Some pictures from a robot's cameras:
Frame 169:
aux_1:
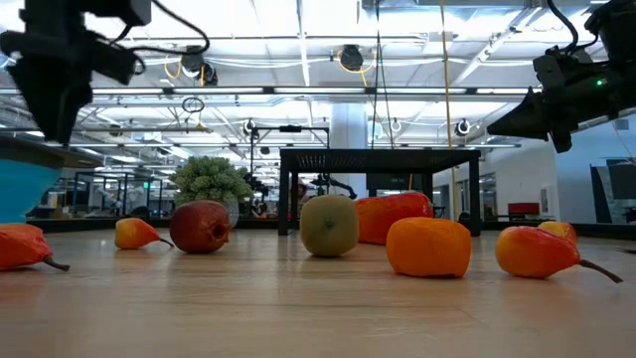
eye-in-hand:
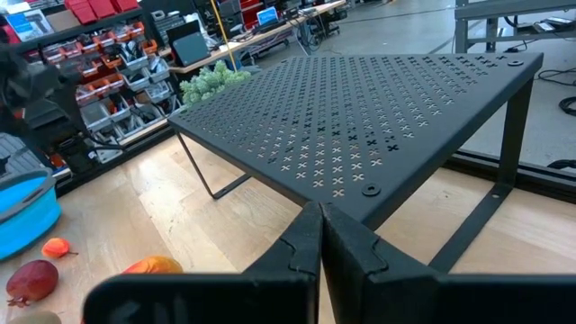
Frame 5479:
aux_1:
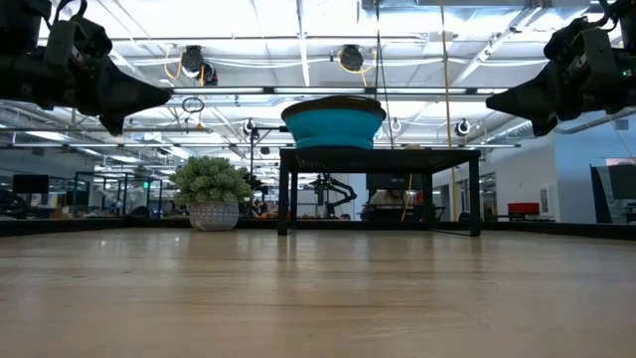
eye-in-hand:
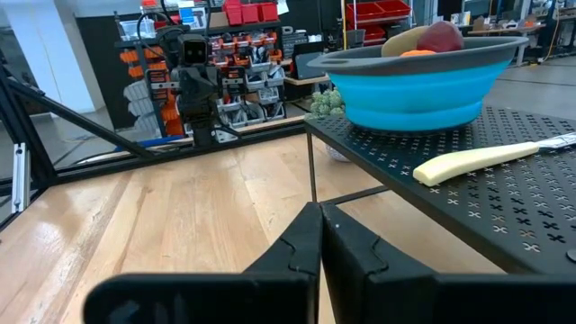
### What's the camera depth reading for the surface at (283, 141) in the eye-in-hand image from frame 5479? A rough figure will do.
62 centimetres

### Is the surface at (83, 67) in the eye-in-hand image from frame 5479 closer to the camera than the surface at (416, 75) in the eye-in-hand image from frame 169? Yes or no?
no

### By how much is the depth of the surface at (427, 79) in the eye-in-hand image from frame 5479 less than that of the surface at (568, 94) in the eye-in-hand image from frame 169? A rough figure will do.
155 centimetres

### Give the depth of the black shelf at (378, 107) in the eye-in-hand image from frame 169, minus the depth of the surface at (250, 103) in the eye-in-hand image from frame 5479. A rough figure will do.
-217 centimetres

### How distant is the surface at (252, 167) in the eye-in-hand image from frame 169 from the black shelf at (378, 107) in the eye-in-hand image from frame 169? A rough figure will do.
11 centimetres

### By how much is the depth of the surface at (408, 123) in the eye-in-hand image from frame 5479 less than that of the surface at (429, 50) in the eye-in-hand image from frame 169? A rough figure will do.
280 centimetres

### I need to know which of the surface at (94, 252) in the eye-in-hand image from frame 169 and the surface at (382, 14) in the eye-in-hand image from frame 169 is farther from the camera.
the surface at (382, 14) in the eye-in-hand image from frame 169

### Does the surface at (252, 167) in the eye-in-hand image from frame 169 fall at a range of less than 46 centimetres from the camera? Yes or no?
yes

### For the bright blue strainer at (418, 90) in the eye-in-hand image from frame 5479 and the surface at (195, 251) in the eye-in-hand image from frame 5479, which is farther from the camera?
the surface at (195, 251) in the eye-in-hand image from frame 5479

